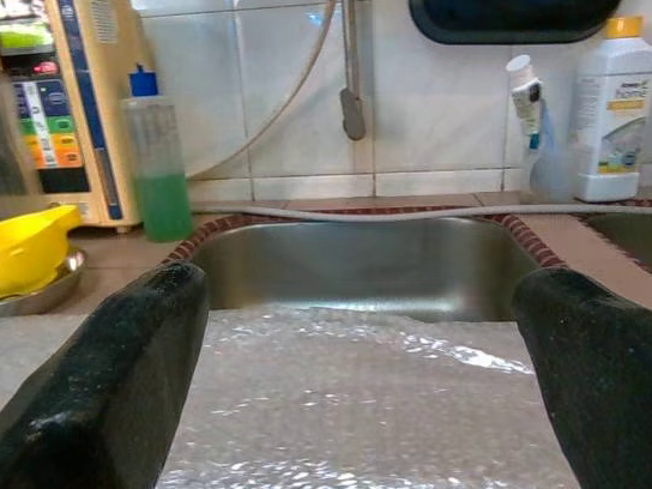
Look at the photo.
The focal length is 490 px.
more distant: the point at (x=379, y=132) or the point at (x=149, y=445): the point at (x=379, y=132)
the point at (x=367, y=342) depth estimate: 0.303 m
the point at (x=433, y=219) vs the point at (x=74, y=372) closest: the point at (x=74, y=372)
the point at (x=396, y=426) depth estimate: 0.241 m
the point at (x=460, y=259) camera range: 0.648 m
